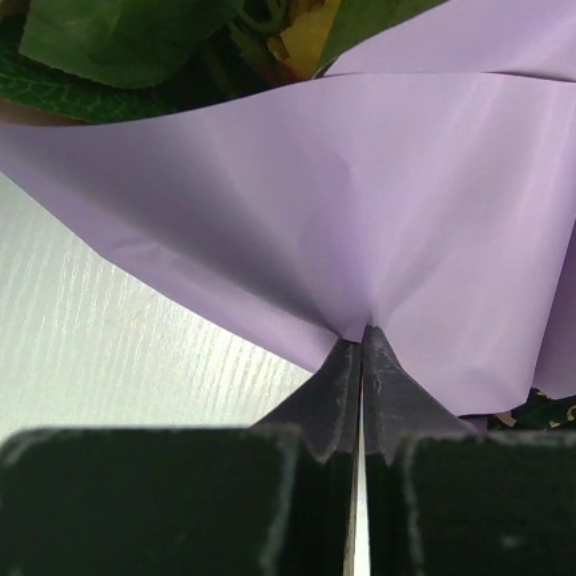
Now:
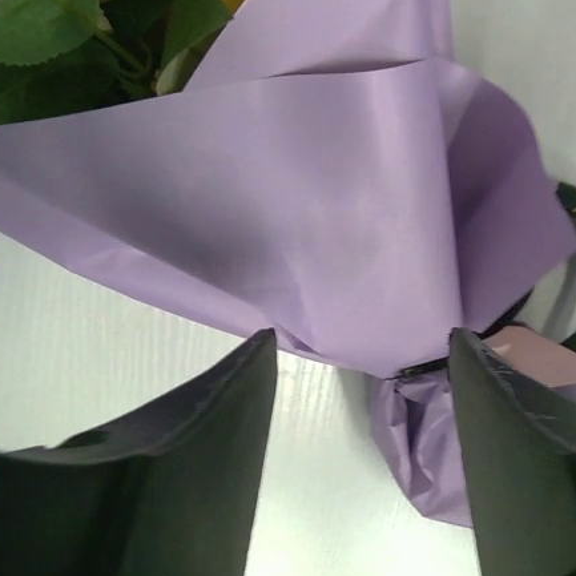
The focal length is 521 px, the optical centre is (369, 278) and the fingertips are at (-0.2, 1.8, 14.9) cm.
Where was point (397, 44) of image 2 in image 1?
out of view
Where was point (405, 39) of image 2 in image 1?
out of view
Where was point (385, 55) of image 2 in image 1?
[569, 70]
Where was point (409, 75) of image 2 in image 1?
out of view
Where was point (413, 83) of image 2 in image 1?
out of view
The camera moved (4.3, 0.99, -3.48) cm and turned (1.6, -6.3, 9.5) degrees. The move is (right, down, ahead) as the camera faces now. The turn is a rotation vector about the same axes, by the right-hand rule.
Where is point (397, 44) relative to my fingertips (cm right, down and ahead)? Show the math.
In image 1: out of view, so can't triangulate
Depth by eye ≈ 15.5 cm
Right of the camera = (x - centre x) * depth / focal length = (397 - 369) * 15.5 / 521 = 0.8 cm
Down from the camera = (y - centre y) * depth / focal length = (44 - 278) * 15.5 / 521 = -7.0 cm
Offset = (right, down, depth) - fingertips = (0.8, -7.0, 15.5) - (-0.2, 1.8, 14.9) = (1.0, -8.8, 0.6) cm
Would the fingertips close on that exact spot? no
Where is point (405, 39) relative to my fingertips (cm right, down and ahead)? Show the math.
In image 1: out of view, so can't triangulate
Depth by eye ≈ 15.6 cm
Right of the camera = (x - centre x) * depth / focal length = (405 - 369) * 15.6 / 521 = 1.1 cm
Down from the camera = (y - centre y) * depth / focal length = (39 - 278) * 15.6 / 521 = -7.2 cm
Offset = (right, down, depth) - fingertips = (1.1, -7.2, 15.6) - (-0.2, 1.8, 14.9) = (1.3, -9.0, 0.7) cm
Would the fingertips close on that exact spot? no
